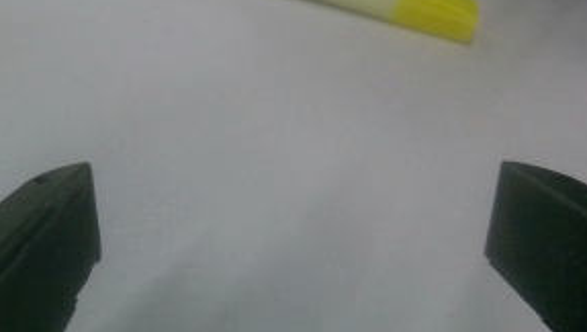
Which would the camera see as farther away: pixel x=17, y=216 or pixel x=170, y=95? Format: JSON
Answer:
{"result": "pixel x=170, y=95"}
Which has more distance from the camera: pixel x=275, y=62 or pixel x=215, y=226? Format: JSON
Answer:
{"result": "pixel x=275, y=62"}
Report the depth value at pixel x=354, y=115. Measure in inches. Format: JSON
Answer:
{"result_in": 7.3}
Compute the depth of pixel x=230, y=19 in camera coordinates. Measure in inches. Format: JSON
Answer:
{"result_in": 8.2}
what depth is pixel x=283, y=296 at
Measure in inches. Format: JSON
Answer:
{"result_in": 5.3}
